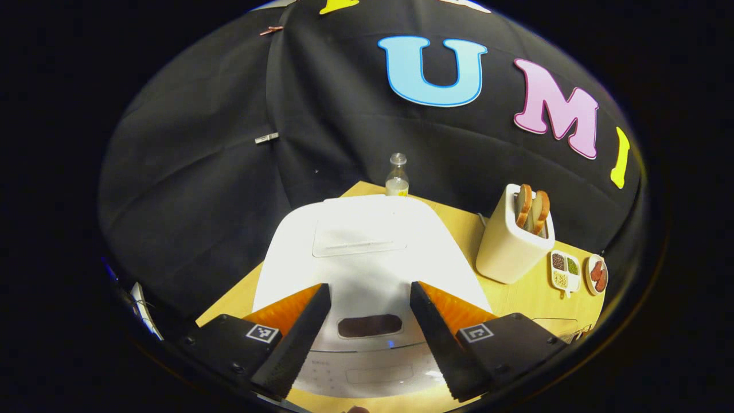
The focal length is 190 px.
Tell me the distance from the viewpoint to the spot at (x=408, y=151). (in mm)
544 millimetres
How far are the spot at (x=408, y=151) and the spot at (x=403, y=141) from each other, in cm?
3.8 centimetres
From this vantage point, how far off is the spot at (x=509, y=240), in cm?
25.5 centimetres
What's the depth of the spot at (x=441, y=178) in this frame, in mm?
544 millimetres
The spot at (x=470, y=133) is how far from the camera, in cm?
41.8 centimetres
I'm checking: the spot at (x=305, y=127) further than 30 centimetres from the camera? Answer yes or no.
yes
